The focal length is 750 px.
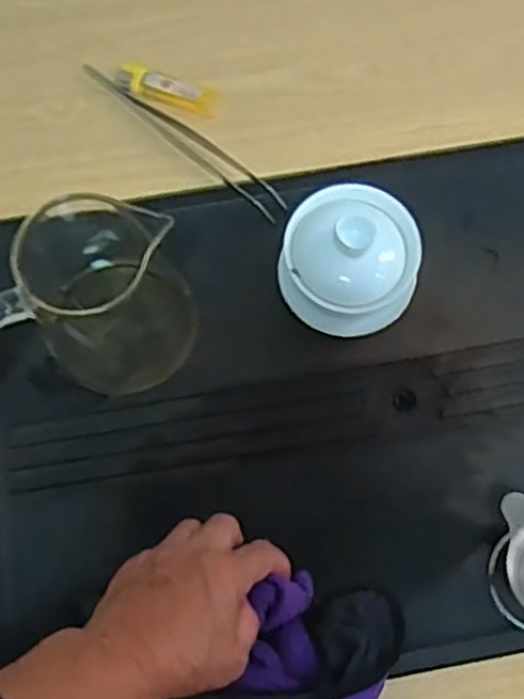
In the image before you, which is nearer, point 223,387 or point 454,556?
point 454,556

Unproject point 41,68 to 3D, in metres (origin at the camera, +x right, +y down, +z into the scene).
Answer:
(-0.169, -0.214, 0.633)

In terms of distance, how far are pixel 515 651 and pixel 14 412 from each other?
0.379 meters

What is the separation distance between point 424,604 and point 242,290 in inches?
10.02

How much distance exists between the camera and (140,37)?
2.093ft

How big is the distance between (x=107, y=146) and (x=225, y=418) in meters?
0.239

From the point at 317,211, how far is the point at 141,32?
0.239m

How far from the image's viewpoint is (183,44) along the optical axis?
0.637 metres

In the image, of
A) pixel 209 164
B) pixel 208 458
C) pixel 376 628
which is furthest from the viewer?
pixel 209 164

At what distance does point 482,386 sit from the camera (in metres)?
0.538

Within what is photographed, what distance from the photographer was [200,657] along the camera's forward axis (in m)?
0.378

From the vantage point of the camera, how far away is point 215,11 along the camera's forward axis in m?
0.654

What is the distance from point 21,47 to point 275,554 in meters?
0.445

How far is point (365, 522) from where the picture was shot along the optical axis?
50.3 cm

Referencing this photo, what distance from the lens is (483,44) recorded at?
62.2 centimetres

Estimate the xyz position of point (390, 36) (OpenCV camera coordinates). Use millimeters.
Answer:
(105, -251, 638)

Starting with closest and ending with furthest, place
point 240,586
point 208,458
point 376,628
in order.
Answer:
point 240,586, point 376,628, point 208,458

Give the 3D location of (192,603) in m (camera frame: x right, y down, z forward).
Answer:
(-0.037, 0.136, 0.394)

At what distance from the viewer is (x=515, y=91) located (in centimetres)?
60.3

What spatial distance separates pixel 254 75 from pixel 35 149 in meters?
0.180

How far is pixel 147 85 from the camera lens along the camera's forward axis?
0.621 m

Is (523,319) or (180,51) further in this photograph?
(180,51)

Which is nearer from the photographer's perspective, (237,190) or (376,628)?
(376,628)
